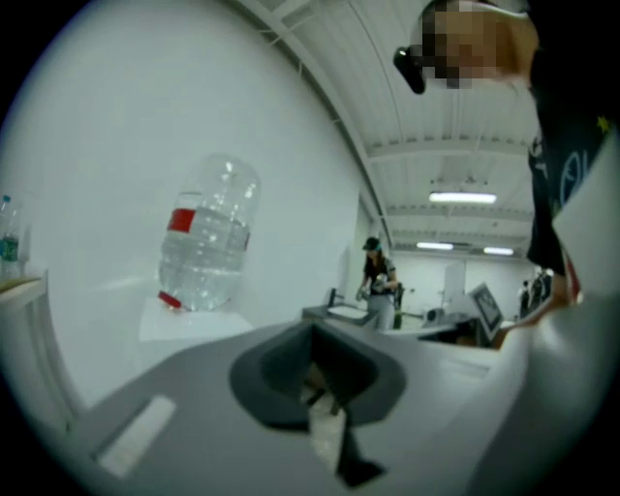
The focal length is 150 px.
can see the bottle ... Yes
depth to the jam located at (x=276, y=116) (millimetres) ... Not in frame
pixel (x=180, y=236) depth from viewpoint (millimetres) ... 275
